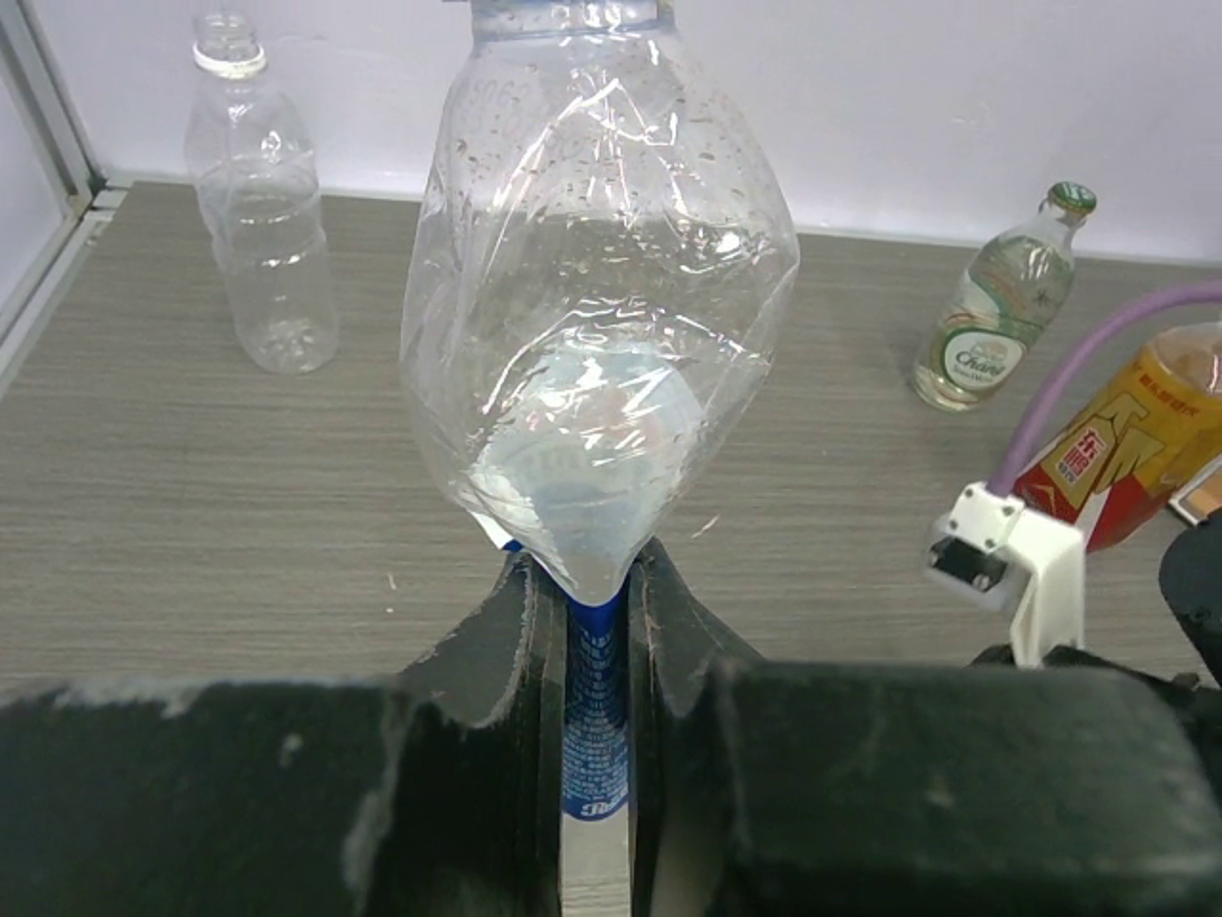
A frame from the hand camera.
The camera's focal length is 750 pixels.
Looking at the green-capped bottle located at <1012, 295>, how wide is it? 6.4 centimeters
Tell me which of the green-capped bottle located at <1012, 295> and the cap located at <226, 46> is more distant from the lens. the green-capped bottle
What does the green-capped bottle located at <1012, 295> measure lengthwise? 16.7 centimeters
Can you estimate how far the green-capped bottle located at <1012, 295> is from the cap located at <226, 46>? 46.3 centimeters
